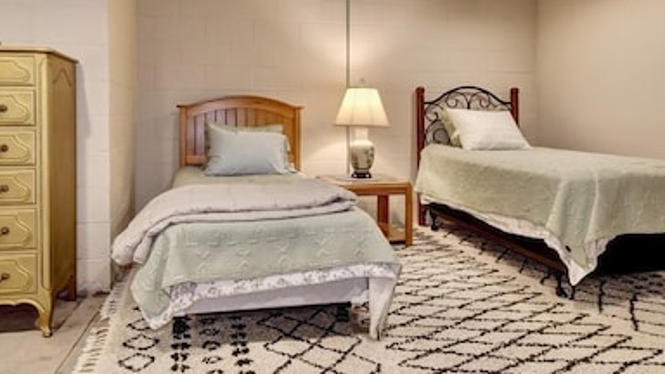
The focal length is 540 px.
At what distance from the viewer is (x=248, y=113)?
4328mm

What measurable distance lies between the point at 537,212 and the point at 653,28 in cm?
186

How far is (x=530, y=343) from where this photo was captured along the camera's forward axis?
251 cm

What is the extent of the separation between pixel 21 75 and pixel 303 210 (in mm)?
1382

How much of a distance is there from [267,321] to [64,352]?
909 millimetres

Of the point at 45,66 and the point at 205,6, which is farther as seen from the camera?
the point at 205,6

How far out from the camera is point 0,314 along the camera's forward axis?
8.79 feet

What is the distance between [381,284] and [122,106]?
6.94ft

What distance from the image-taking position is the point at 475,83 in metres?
5.00

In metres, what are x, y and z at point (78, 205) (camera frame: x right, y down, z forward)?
(-1.42, 0.10, 2.93)

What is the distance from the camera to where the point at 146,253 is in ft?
7.64

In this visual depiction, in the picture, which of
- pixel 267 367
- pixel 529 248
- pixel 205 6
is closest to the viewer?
pixel 267 367

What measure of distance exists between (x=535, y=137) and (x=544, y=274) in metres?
2.09

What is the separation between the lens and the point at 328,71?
4.58m

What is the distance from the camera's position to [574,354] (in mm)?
2411

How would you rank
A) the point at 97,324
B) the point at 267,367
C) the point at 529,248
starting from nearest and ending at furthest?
the point at 267,367 → the point at 97,324 → the point at 529,248

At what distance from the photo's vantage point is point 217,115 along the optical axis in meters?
4.26

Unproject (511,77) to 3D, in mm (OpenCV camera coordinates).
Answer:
(1665, -1040, 5108)

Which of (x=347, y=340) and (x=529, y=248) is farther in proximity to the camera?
(x=529, y=248)

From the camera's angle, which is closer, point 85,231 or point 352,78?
point 85,231

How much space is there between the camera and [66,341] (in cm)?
240

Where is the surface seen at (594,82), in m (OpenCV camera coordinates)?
(2.12, -0.86, 4.49)

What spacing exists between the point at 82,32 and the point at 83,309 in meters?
1.49
